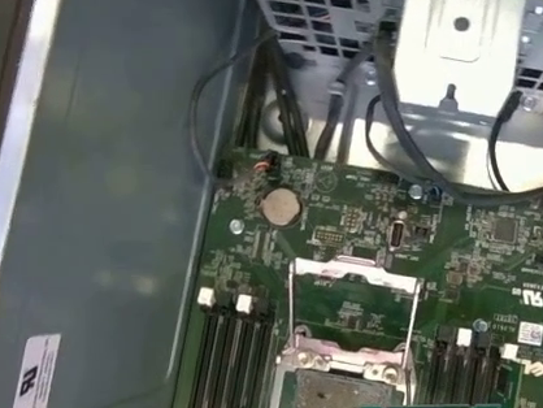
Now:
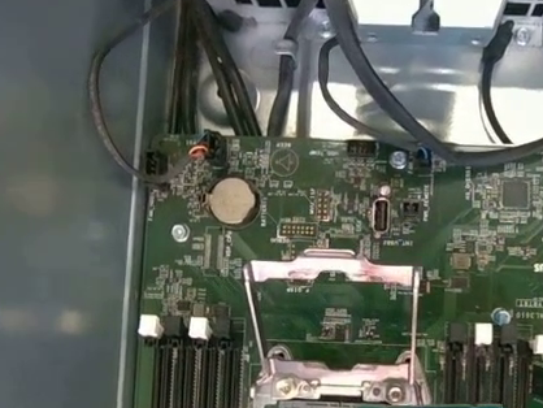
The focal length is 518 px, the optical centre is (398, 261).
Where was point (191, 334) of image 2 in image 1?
[237, 307]
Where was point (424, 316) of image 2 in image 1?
[419, 317]
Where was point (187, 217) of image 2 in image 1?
[243, 215]
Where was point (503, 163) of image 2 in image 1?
[498, 204]
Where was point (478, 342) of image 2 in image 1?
[459, 343]
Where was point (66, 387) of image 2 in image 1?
[143, 335]
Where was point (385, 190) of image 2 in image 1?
[402, 214]
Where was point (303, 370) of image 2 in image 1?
[319, 347]
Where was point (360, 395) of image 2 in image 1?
[362, 373]
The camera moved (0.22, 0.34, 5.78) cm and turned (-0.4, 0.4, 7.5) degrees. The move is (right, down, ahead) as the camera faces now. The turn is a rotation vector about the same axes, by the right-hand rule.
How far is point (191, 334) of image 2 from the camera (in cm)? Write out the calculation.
Match in image 1: (237, 307)
Lens distortion: small
Without the rotation = (237, 307) rotated by (0.4, -0.4, -7.5) degrees = (240, 324)
Parallax in x = 240 − 191 = 49 px
Pixels from centre = 240 − 398 = -158 px
Depth = (focal length × move right − pixels from centre × move ahead) / parallax = (518 × 0.22 − (-158) × 5.78) / 49 = (113.96 − (-913.24)) / 49 = 1027.2 / 49 = 21.0 cm
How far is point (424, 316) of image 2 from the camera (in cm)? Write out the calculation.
Match in image 1: (419, 317)
Lens distortion: small
Without the rotation = (419, 317) rotated by (0.4, -0.4, -7.5) degrees = (422, 310)
Parallax in y = 310 − 316 = -6 px, too small to triangulate
Depth by eye ≈ 22.2 cm
